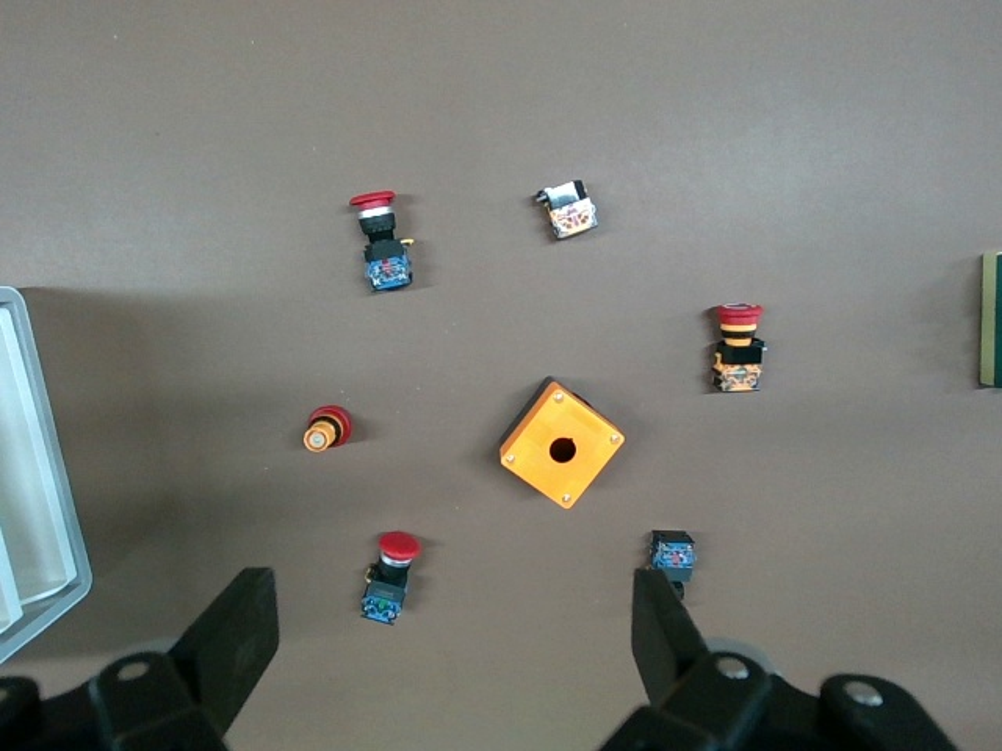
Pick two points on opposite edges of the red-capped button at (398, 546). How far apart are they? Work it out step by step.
Real size ≈ 3.7 cm
Edge pixels: (379, 546), (420, 546)
Apparent size = 420 − 379 = 41 px
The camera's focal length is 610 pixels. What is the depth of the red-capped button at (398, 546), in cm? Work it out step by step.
Depth = focal length × real size ÷ apparent size = 610 × 3.7 ÷ 41 = 55.0 cm
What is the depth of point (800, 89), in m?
0.504
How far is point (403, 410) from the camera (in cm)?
54.2
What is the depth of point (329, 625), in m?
0.579
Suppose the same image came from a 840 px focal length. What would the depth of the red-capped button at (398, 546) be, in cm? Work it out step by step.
Depth = focal length × real size ÷ apparent size = 840 × 3.7 ÷ 41 = 75.8 cm
